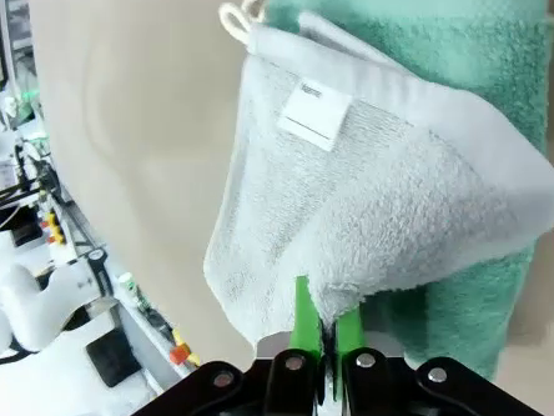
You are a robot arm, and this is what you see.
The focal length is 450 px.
distance camera the spot at (381,276)
Tell me briefly.
Answer: 5.7 inches or so.
distance camera the spot at (258,279)
Tell me briefly.
Answer: 9.1 inches or so.
distance camera the spot at (461,90)
Tell me briefly.
Answer: 5.8 inches or so.
distance camera the spot at (266,176)
Tell me briefly.
Answer: 8.7 inches or so.
distance camera the spot at (232,332)
Tell me briefly.
Answer: 19.3 inches or so.
distance camera the spot at (116,374)
Tell me briefly.
Answer: 128.4 inches or so.
The spot at (110,285): less than 53 inches from camera?
Answer: yes
Say how far the spot at (110,285) is from the spot at (258,279). Tell me briefly.
Answer: It's about 37.2 inches.
